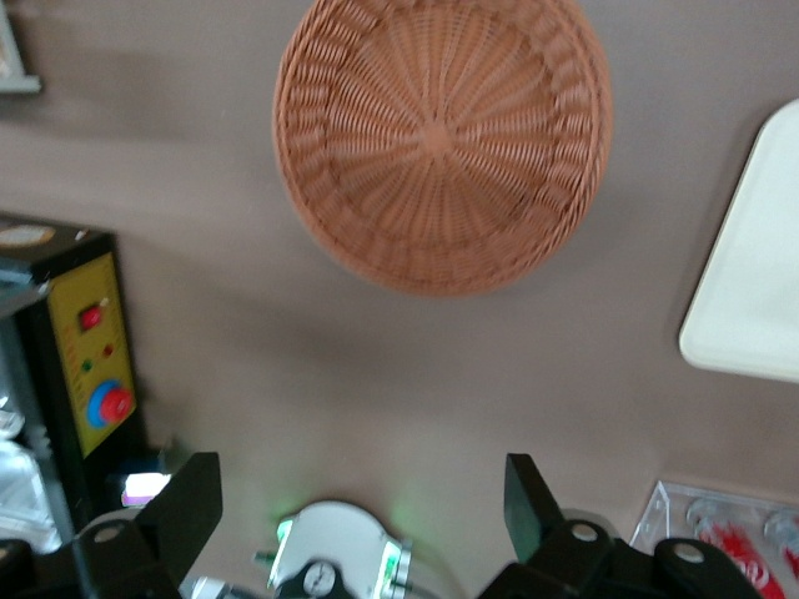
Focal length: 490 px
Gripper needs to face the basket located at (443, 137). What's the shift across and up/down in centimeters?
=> Right: 5.3 centimetres, up: 16.0 centimetres.
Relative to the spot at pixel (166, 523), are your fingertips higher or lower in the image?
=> Higher.
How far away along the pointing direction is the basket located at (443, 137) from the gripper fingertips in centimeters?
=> 32.7 centimetres.
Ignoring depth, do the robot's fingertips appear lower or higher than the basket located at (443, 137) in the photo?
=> Lower.
